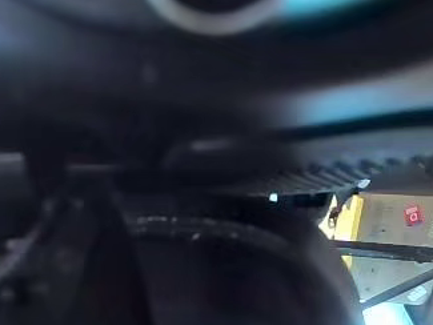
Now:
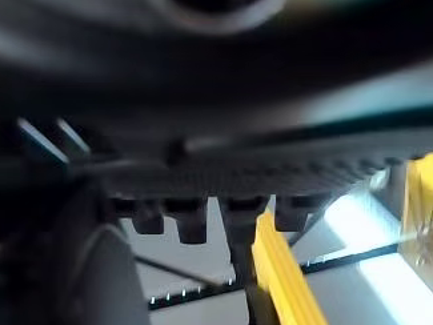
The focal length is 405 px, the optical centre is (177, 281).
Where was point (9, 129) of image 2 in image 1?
on the gripper
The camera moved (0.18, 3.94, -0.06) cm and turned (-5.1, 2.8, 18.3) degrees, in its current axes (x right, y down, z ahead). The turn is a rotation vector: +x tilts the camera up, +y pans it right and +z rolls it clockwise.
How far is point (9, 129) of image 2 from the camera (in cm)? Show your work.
Same point in image 1: it moves with the camera, so can't triangulate
Depth ≈ 6.0 cm
